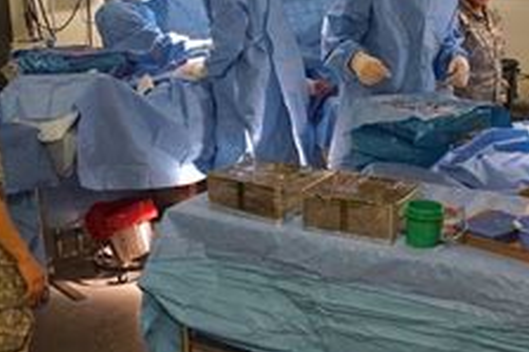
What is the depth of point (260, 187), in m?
1.90
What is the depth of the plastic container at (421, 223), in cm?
167.2
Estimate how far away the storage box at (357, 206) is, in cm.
175.5
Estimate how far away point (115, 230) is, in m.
3.31
